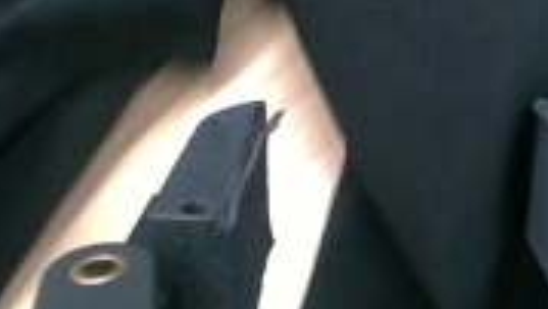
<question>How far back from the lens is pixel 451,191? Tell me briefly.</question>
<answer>Somewhere near 4.4 inches.</answer>
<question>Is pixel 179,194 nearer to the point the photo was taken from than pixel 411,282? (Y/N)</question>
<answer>Y</answer>
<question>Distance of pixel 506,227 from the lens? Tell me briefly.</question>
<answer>Estimated at 4.4 inches.</answer>
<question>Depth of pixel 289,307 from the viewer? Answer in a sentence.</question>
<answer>Pixel 289,307 sits about 5.2 inches away.</answer>
